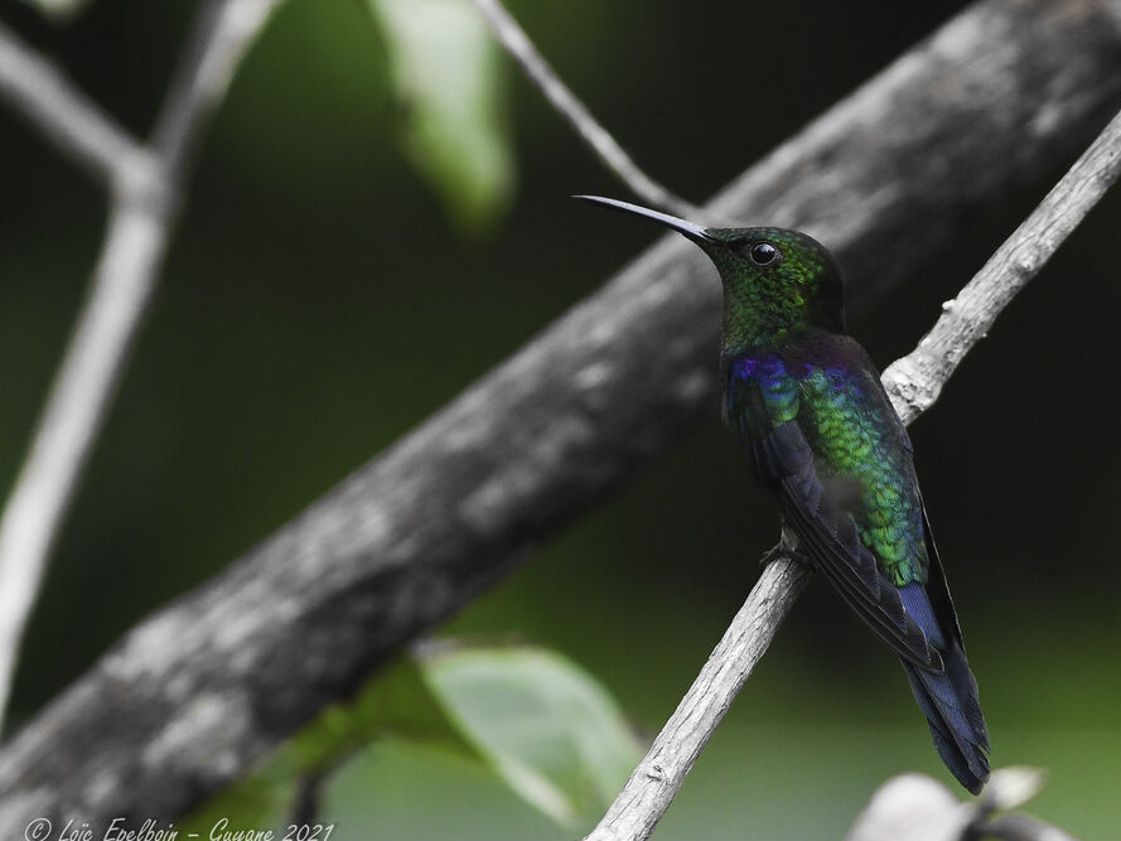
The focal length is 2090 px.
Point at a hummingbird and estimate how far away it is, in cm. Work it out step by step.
Location: (836, 464)
Endpoints: (728, 231), (980, 789)
Size in the image = √((980 - 728)² + (789 - 231)²) = 612 px
Actual size ≈ 7.5 cm
Distance from the camera = focal length · actual size / size in the image = 2090 · 7.5 / 612 = 25.6 cm
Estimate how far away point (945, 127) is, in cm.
36.2
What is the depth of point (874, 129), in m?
0.36
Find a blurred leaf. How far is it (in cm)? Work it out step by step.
Location: (539, 724)
Endpoints: (443, 652), (619, 787)
Size in the image = √((619 - 443)² + (787 - 652)²) = 222 px
Actual size ≈ 3.8 cm
Distance from the camera = focal length · actual size / size in the image = 2090 · 3.8 / 222 = 35.8 cm
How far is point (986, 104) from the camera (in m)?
0.36
